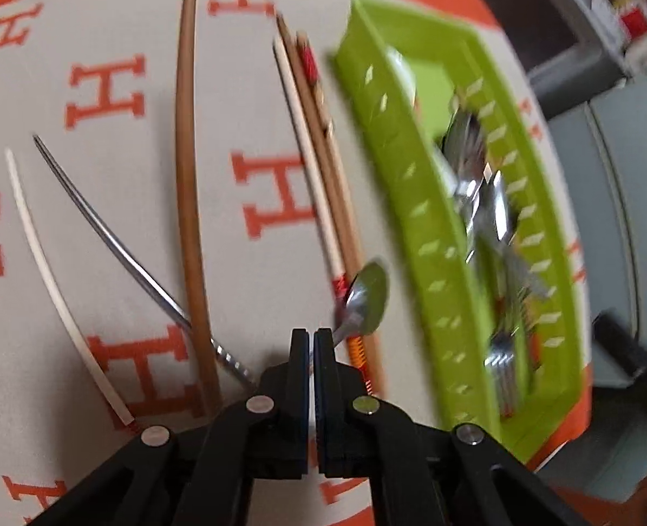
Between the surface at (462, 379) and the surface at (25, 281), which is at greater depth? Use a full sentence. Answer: Of the two, the surface at (462, 379) and the surface at (25, 281), the farther is the surface at (462, 379).
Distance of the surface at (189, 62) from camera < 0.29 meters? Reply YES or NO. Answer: YES
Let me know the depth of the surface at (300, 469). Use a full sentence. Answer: The surface at (300, 469) appears at a camera distance of 0.067 meters.
